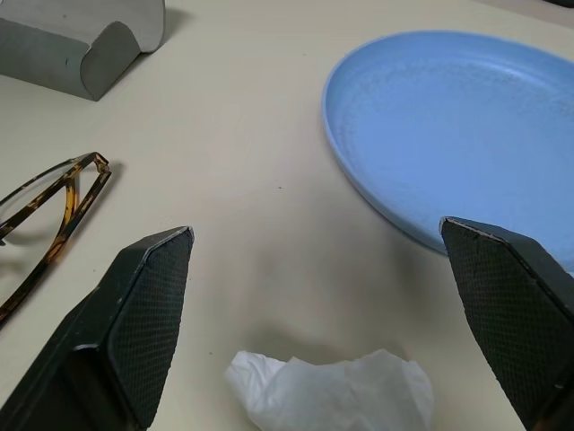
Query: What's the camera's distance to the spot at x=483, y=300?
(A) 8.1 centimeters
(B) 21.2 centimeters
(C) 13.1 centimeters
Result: (A) 8.1 centimeters
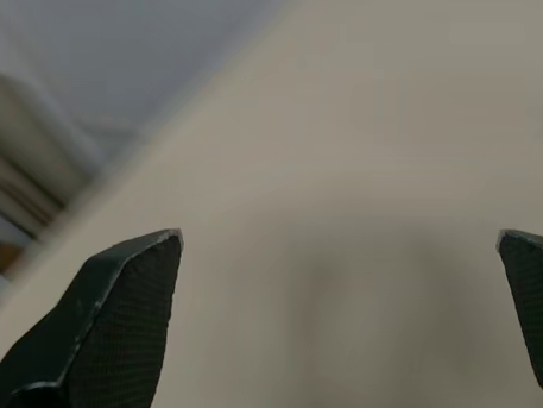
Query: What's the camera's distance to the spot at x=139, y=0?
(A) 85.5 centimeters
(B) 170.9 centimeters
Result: (A) 85.5 centimeters
